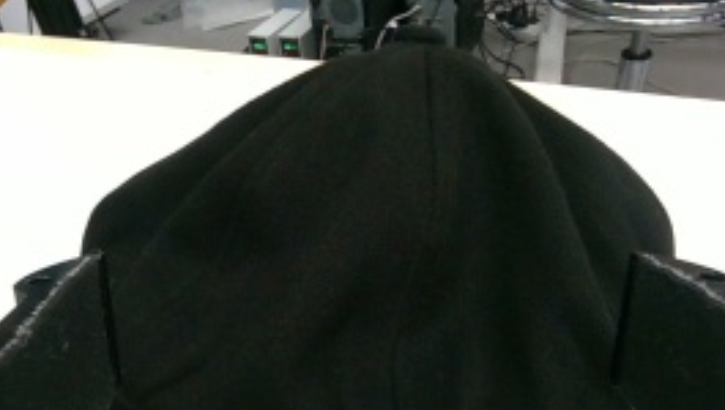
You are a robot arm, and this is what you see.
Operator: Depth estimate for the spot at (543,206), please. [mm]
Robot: 173 mm
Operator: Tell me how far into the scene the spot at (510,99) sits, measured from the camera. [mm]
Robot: 194 mm
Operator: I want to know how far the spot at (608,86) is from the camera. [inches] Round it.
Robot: 65 in
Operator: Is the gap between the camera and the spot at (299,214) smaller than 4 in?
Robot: no
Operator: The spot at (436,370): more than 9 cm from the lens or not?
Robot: yes
